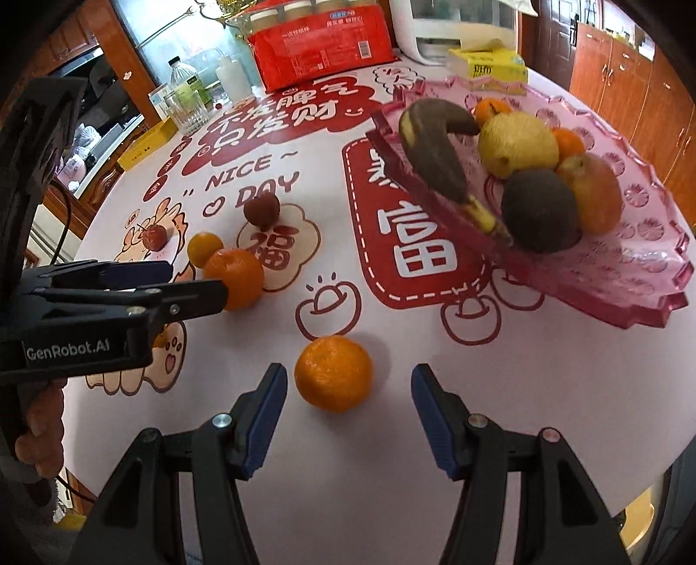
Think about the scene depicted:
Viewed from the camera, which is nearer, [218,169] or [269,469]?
[269,469]

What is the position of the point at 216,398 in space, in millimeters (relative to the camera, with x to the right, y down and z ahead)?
(-92, 69, 160)

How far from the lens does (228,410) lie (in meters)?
0.154

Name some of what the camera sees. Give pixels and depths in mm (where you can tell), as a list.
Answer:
- pink plate (644, 234)
- dark banana (431, 151): 128 mm

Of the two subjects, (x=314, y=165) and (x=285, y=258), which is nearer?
(x=285, y=258)

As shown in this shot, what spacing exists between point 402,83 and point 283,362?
1.488 feet

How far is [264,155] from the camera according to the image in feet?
0.924

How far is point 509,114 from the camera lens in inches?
5.57

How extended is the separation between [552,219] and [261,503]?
243 millimetres

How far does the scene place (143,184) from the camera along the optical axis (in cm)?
36.8

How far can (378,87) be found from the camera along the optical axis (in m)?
0.332

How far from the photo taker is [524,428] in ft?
0.379

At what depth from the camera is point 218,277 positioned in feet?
0.520

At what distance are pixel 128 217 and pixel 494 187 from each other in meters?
0.522

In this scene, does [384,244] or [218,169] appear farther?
[218,169]

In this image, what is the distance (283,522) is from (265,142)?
39.8 cm

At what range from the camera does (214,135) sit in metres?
0.371

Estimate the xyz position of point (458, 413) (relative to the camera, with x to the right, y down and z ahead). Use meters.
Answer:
(0.037, 0.039, 0.079)
